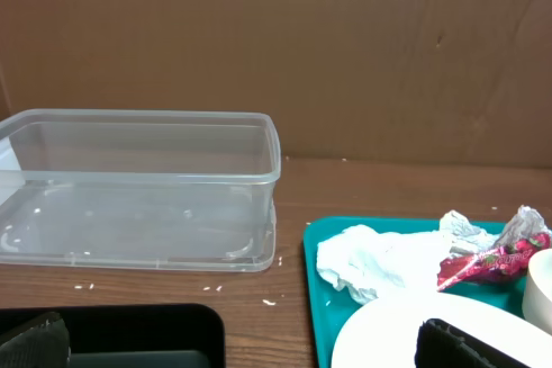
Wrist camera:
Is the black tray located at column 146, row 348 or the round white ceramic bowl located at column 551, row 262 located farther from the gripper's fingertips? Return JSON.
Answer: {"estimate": "round white ceramic bowl"}
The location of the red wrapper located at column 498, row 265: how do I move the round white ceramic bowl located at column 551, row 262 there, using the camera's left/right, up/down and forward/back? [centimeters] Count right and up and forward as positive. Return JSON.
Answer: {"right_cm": -3.3, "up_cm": -0.5, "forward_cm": 1.7}
